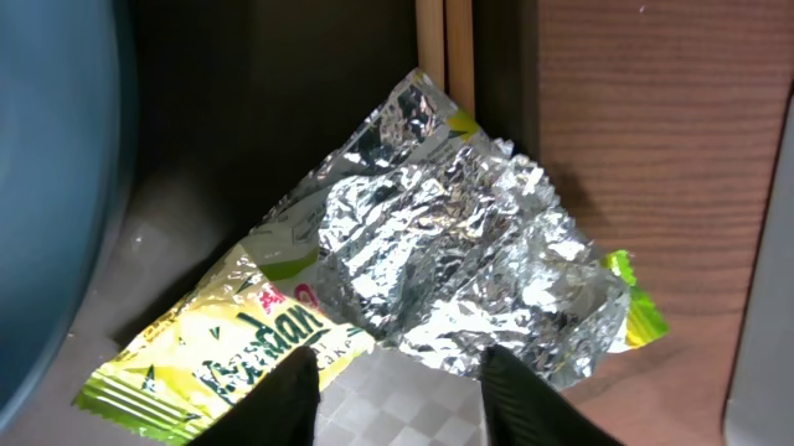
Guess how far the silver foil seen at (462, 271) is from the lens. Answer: 0.110 meters or so.
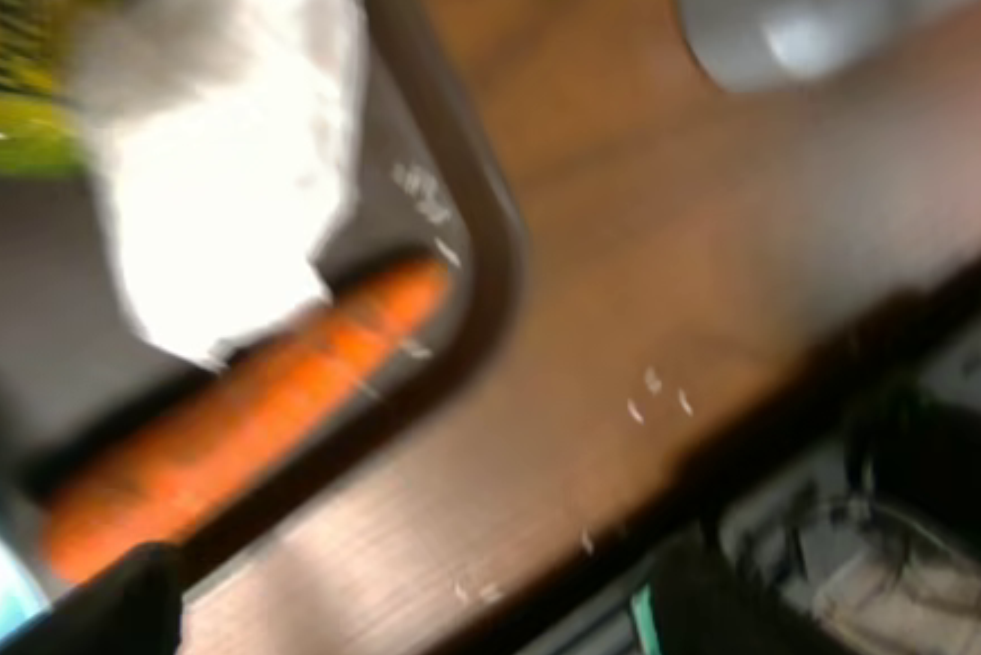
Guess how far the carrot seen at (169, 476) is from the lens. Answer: 0.204 meters or so.
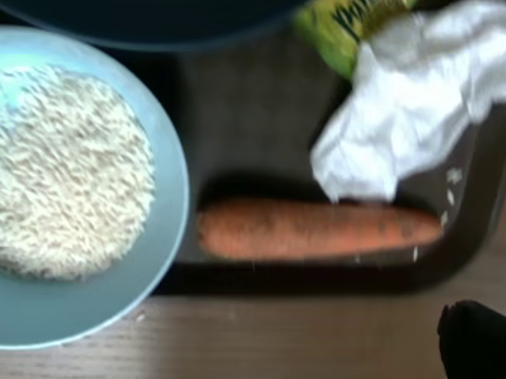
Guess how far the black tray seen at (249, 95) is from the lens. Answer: 0.229 meters or so.
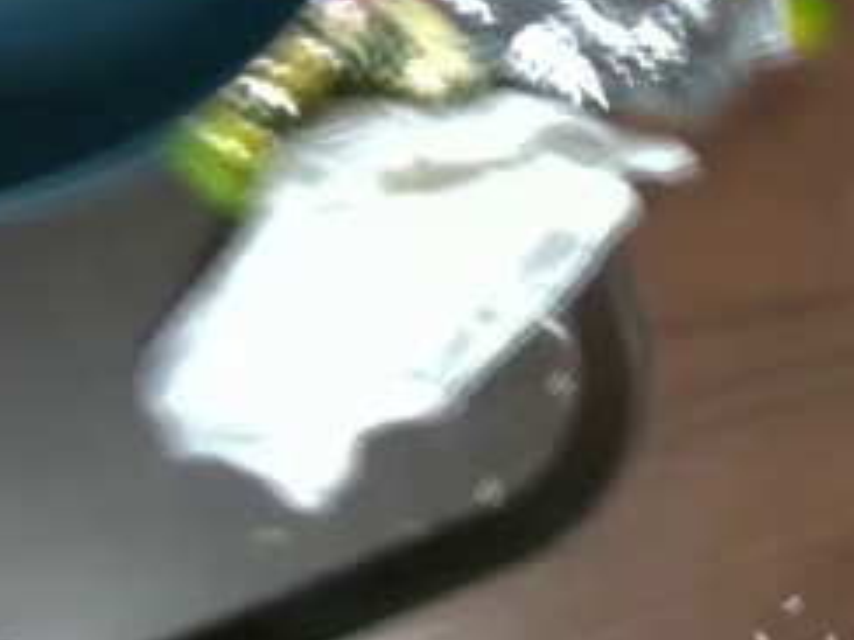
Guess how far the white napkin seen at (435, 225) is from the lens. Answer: 0.267 meters or so.
